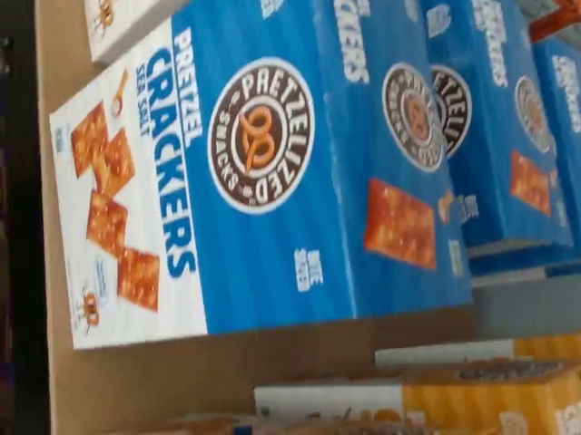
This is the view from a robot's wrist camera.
Find the distance between the point at [119, 195] and the camera. Tell me briefly.
Answer: The depth at the point at [119, 195] is 26.9 centimeters.
How far off is the point at [251, 209] from whoever took this picture? Answer in a sentence.
Answer: Looking through the camera, the point at [251, 209] is about 20.3 centimeters away.
Of the point at [393, 150] and the point at [348, 408], which is a longer way from the camera? Answer in a sentence.
Answer: Between the point at [393, 150] and the point at [348, 408], the greater distance from the camera belongs to the point at [348, 408].
What distance is the point at [357, 165] from the camera at? Answer in a sentence.
Answer: Relative to the camera, the point at [357, 165] sits at a depth of 17.8 centimeters.
how far apart the point at [348, 408] and the point at [251, 209]
Answer in a sentence.
Answer: The distance from the point at [348, 408] to the point at [251, 209] is 17.5 centimeters.
What is the depth value of the point at [24, 174]? Tell me briefly.
Answer: The point at [24, 174] sits 34.9 centimeters from the camera.
Please report the distance between the lens and the point at [117, 382]. Answer in a sentence.
Answer: Measured from the camera, the point at [117, 382] is 32.6 centimeters away.
